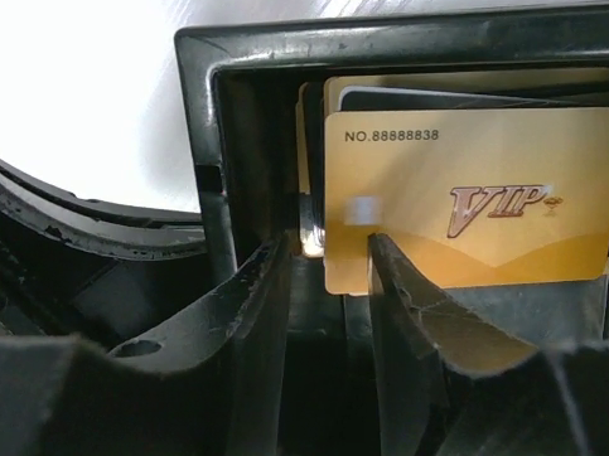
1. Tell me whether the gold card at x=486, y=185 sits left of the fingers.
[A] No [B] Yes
A
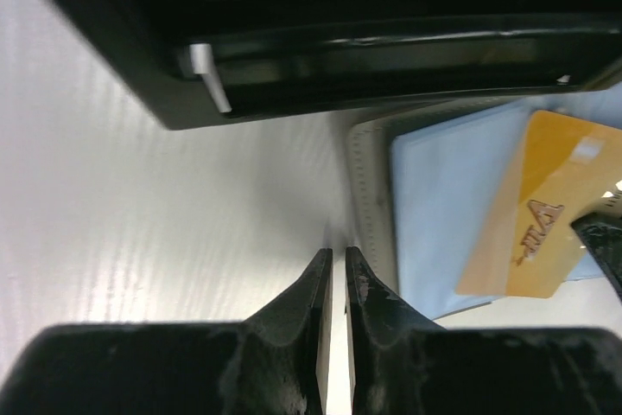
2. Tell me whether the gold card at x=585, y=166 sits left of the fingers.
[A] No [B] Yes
A
